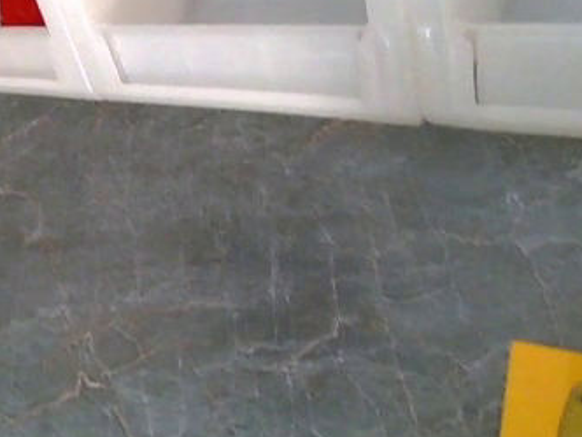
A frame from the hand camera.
With pixel (546, 185) as zero, what's the depth of pixel (242, 232)?
Answer:
4.0 centimeters.
Which is further off, pixel (570, 141) or pixel (579, 85)?
Answer:
Pixel (570, 141).
How far away does pixel (295, 276) sit from the point where this was shot?
Answer:
23.0 centimeters.
Pick the nearer of pixel (288, 237) and pixel (11, 316).
Answer:
Pixel (288, 237).
Please give distance of pixel (579, 85) from pixel (570, 141).
Answer:
3.9 centimeters.
Compute the norm of the vector from pixel (546, 185) to pixel (11, 316).
Answer:
21.2 centimeters.
